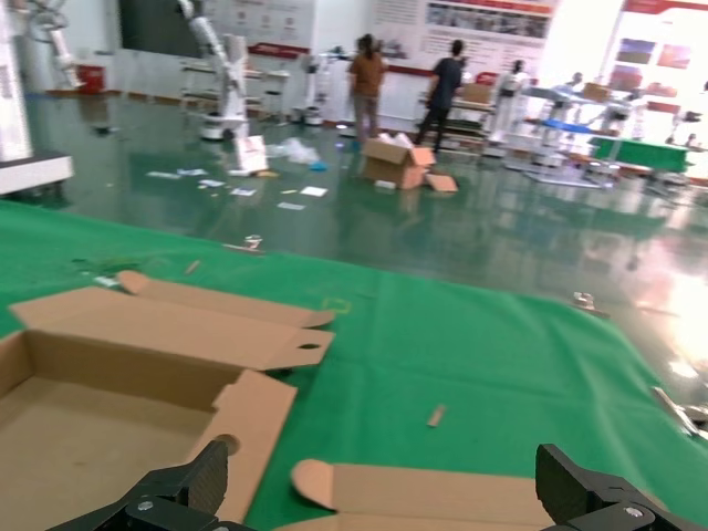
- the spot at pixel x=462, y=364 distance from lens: 0.54 metres
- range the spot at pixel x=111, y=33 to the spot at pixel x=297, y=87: 2.66 metres
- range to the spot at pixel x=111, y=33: 5.95 metres
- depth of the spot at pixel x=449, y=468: 0.39 metres
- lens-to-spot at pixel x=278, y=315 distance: 0.58 metres
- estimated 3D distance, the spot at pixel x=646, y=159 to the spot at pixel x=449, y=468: 5.22 metres
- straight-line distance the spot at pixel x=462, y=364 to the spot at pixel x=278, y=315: 0.25 metres
